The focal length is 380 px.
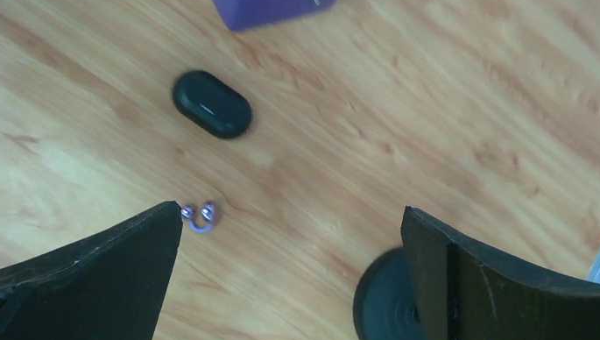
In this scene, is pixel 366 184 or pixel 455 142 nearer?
pixel 366 184

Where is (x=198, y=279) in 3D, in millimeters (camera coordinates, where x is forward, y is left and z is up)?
(302, 81, -87)

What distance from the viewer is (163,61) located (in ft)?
1.000

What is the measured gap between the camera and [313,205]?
32.7 cm

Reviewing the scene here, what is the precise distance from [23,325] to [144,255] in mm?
50

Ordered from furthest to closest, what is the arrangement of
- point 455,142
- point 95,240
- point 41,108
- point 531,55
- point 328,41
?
point 531,55
point 455,142
point 328,41
point 41,108
point 95,240

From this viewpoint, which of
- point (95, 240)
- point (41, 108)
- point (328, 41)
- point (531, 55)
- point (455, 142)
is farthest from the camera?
point (531, 55)

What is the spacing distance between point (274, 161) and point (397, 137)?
118 millimetres

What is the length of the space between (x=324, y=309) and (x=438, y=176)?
6.38 inches

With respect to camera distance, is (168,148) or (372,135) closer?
(168,148)

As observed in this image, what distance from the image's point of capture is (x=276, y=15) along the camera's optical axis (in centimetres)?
31.2

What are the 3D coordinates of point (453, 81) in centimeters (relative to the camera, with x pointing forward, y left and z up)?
(36.5, -15.1, 8.7)

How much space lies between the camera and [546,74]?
0.391 metres

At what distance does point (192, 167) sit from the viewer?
305 millimetres

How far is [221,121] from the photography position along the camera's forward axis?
29.0 centimetres

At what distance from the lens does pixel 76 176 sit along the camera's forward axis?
28.6cm

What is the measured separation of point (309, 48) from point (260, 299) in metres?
0.220

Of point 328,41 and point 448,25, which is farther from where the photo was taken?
point 448,25

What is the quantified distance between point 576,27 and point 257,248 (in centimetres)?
41.5

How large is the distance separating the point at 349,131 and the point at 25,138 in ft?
0.840

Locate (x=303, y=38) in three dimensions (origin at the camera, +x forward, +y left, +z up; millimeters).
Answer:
(333, -3, 117)

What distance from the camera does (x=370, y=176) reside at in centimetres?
34.0

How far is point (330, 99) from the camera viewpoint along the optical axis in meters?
0.335
